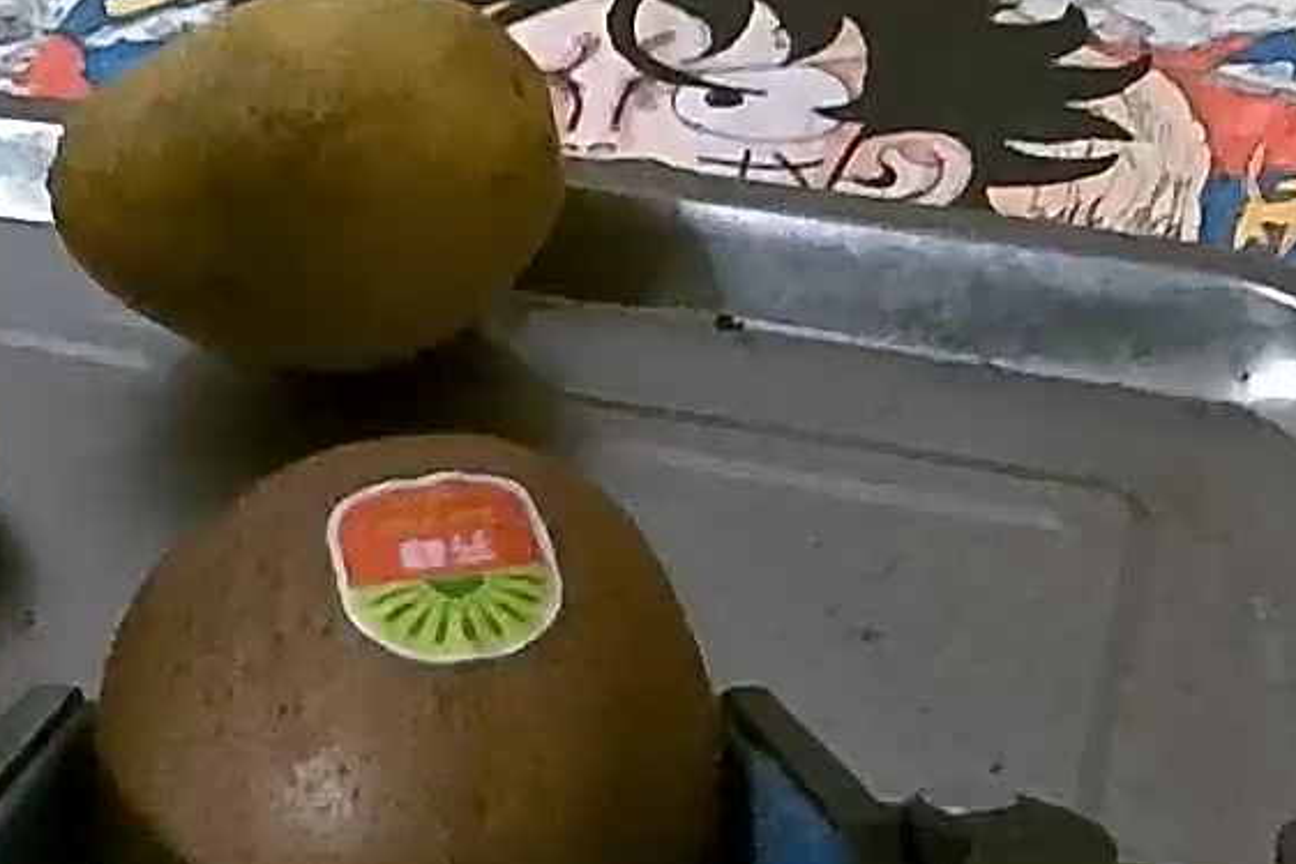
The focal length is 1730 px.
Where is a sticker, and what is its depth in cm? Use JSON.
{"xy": [450, 570], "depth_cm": 12.4}
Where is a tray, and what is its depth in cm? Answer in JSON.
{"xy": [1142, 537], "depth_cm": 20.1}
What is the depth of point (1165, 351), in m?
0.224
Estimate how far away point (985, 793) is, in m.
0.173
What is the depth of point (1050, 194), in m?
0.280
